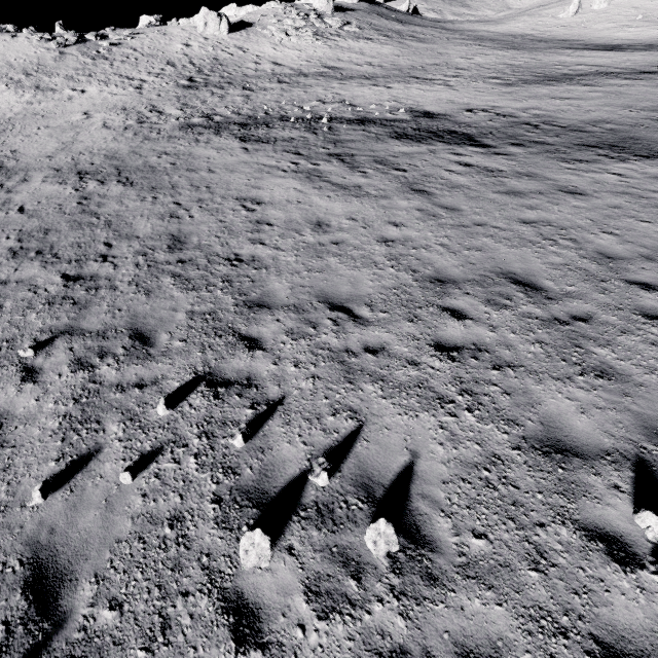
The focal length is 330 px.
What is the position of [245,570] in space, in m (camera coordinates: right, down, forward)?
(-0.95, 2.73, 3.73)

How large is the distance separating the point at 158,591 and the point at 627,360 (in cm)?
758

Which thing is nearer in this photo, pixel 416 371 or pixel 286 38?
pixel 416 371

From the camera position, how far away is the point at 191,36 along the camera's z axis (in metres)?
39.0

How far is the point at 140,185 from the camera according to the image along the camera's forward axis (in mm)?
13117

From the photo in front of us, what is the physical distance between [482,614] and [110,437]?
5363mm

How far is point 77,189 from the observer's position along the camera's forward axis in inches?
516

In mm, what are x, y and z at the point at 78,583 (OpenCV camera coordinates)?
(-2837, 2884, 3729)

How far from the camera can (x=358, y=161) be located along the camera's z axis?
13969 mm

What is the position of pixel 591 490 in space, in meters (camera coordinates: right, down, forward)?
(3.29, 2.03, 4.12)

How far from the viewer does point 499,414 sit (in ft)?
16.3

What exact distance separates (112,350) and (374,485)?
5552 millimetres

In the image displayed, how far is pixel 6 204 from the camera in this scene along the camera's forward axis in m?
12.4

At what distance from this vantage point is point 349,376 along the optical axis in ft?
18.6

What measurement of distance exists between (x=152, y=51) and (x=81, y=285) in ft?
137

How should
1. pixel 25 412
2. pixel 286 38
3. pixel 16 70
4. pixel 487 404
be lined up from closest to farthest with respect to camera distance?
pixel 487 404
pixel 25 412
pixel 16 70
pixel 286 38

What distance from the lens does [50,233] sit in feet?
34.0

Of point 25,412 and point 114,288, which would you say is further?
point 114,288

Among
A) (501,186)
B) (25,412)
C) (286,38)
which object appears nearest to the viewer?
(25,412)

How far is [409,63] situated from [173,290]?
126ft

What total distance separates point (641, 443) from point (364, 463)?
381cm

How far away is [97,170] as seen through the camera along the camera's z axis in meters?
14.8

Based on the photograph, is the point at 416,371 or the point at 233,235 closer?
the point at 416,371
